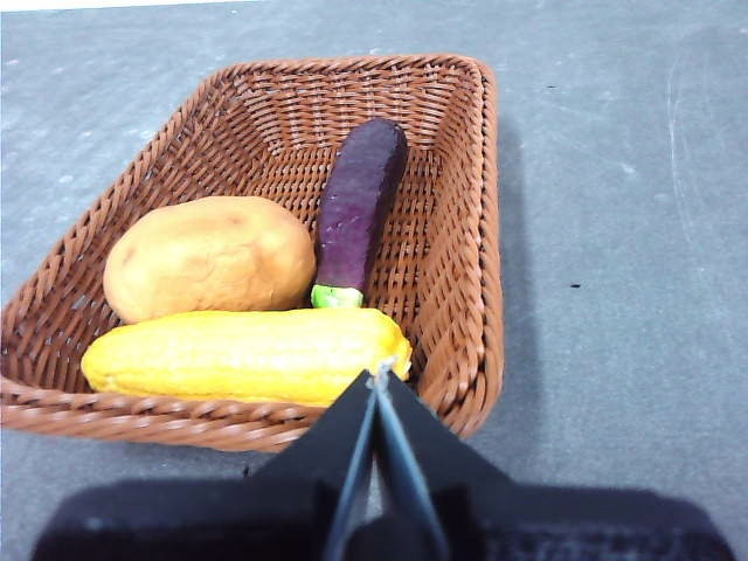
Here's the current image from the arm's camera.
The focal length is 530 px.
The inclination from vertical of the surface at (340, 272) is 74 degrees.
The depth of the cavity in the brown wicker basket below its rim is 6.1 cm.
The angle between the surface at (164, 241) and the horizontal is 18 degrees.
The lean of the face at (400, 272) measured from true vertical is 90 degrees.
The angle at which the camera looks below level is 44 degrees.
